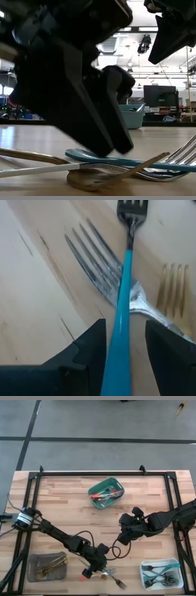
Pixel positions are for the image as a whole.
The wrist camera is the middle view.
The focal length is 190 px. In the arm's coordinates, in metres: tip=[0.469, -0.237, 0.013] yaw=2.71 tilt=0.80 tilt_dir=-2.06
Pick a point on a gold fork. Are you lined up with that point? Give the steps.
Gold fork: pixel (174, 289)
Where the gripper would land, going straight down: (125, 329)
Error right in the picture ≈ 0.036 m
Error up in the picture ≈ 0.030 m
Picture right, in the arm's axes = (cos(yaw), sin(yaw)) = (cos(2.71), sin(2.71)) = (-0.908, 0.418)
Picture up, in the arm's axes = (-sin(yaw), cos(yaw)) = (-0.418, -0.908)
Move = error right × picture right + error up × picture up = 0.036 × (-0.908, 0.418) + 0.030 × (-0.418, -0.908) = (-0.045, -0.012) m
Goal = tip + move = (0.469, -0.237) + (-0.045, -0.012) = (0.424, -0.249) m
Length of the move = √((-0.045)² + (-0.012)²) = 0.047 m
Lined up (within 0.02 m)? 0.047 ≥ 0.02, so no
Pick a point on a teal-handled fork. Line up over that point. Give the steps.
Teal-handled fork: pixel (124, 276)
Where the gripper would land, going straight down: (125, 329)
Error right in the picture ≈ 0.000 m
Error up in the picture ≈ 0.036 m
Picture right, in the arm's axes = (cos(yaw), sin(yaw)) = (cos(2.71), sin(2.71)) = (-0.908, 0.418)
Picture up, in the arm's axes = (-sin(yaw), cos(yaw)) = (-0.418, -0.908)
Move = error right × picture right + error up × picture up = 0.000 × (-0.908, 0.418) + 0.036 × (-0.418, -0.908) = (-0.015, -0.033) m
Goal = tip + move = (0.469, -0.237) + (-0.015, -0.033) = (0.454, -0.270) m
Length of the move = √((-0.015)² + (-0.033)²) = 0.036 m
Lined up before the move (within 0.02 m)? 0.036 ≥ 0.02, so no
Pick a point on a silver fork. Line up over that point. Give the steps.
Silver fork: pixel (96, 265)
Where the gripper would land, going straight down: (125, 329)
Error right in the picture ≈ -0.020 m
Error up in the picture ≈ 0.048 m
Picture right, in the arm's axes = (cos(yaw), sin(yaw)) = (cos(2.71), sin(2.71)) = (-0.908, 0.418)
Picture up, in the arm's axes = (-sin(yaw), cos(yaw)) = (-0.418, -0.908)
Move = error right × picture right + error up × picture up = -0.020 × (-0.908, 0.418) + 0.048 × (-0.418, -0.908) = (-0.002, -0.052) m
Goal = tip + move = (0.469, -0.237) + (-0.002, -0.052) = (0.467, -0.289) m
Length of the move = √((-0.002)² + (-0.052)²) = 0.052 m
Lined up before the move (within 0.02 m)? 0.052 ≥ 0.02, so no
